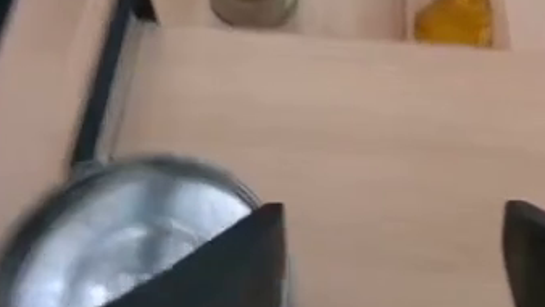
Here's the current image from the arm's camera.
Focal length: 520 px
(1) Which of point [397, 296] and point [415, 50] is at the front, depth-wise? Answer in a sentence.
Solution: From the camera's viewpoint, the closer of point [397, 296] and point [415, 50] is point [397, 296].
(2) how much behind point [203, 304] is point [15, 259]
I need it in cm. Answer in a sentence.
Solution: Subtracting the depth of point [203, 304] from that of point [15, 259] gives 7.7 centimeters.
(3) what is distance of point [58, 23] to the camera
I need it in cm. Answer in a sentence.
Solution: Point [58, 23] lies at roughly 46.4 centimeters from the camera.
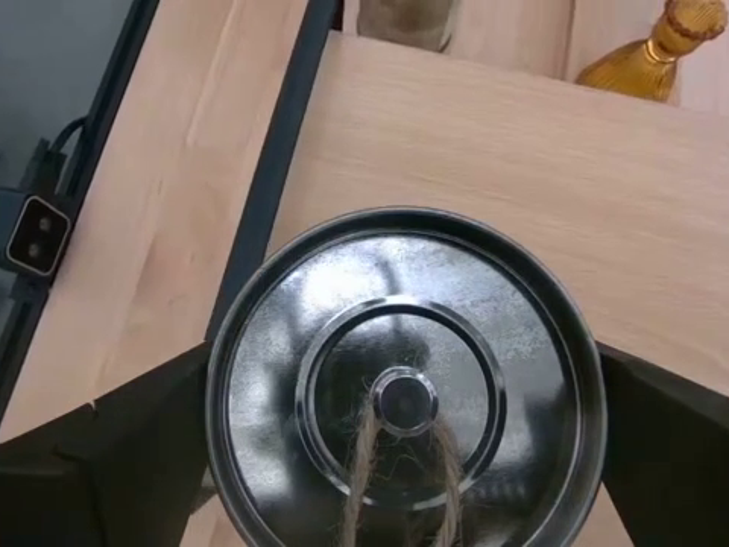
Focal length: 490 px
(4) Which of point [526, 289] and point [18, 379] is at the front, depth-wise? Answer in a sentence.
Solution: From the camera's viewpoint, the closer of point [526, 289] and point [18, 379] is point [526, 289].
(5) how much behind point [333, 368] is point [82, 345]
I need it in cm. Answer in a sentence.
Solution: Subtracting the depth of point [333, 368] from that of point [82, 345] gives 23.0 centimeters.
(6) what is distance of point [430, 290] to the camera
I need it in cm. Answer in a sentence.
Solution: Point [430, 290] lies at roughly 9.6 centimeters from the camera.
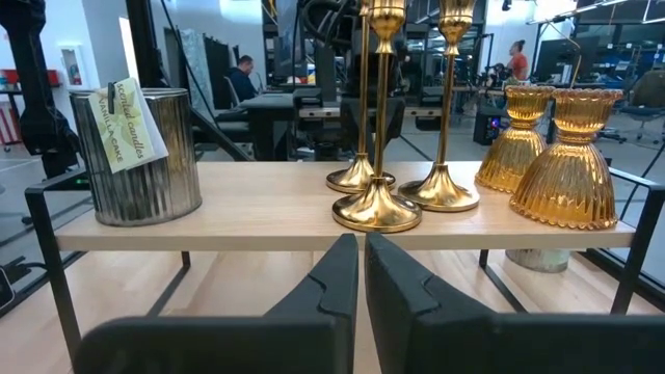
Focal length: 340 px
(7) Which of point [377, 175] and point [374, 352] is at the front, depth-wise? Answer in a sentence.
Solution: From the camera's viewpoint, the closer of point [377, 175] and point [374, 352] is point [377, 175].
(8) how much behind point [493, 282] is point [617, 63]
I need it in cm. Answer in a sentence.
Solution: Subtracting the depth of point [493, 282] from that of point [617, 63] gives 374.7 centimeters.
(9) what is distance of point [394, 232] to the camera
I need it in cm. Answer in a sentence.
Solution: Point [394, 232] lies at roughly 22.7 centimeters from the camera.
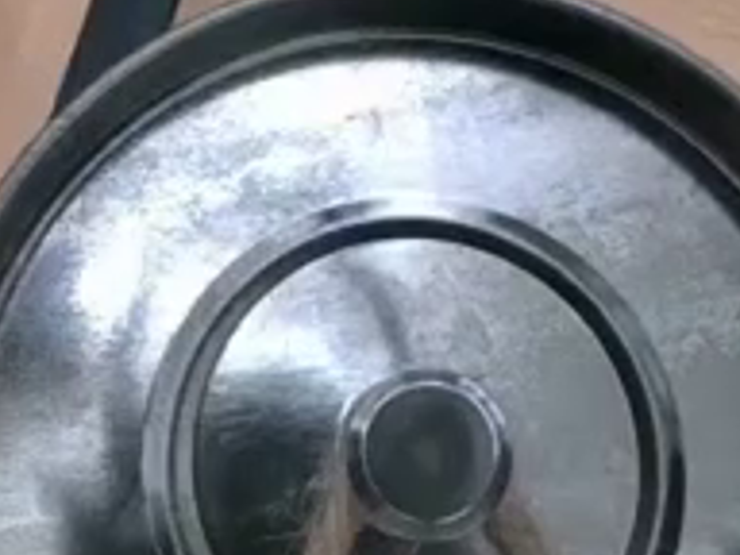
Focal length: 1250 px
(10) Which of point [5, 44] and point [491, 541] is at the front, depth-wise? Answer in a sentence.
Solution: From the camera's viewpoint, the closer of point [5, 44] and point [491, 541] is point [491, 541].
(11) what is distance of point [549, 306] to the camera
I need it in cm. Answer in a sentence.
Solution: Point [549, 306] lies at roughly 9.5 centimeters from the camera.
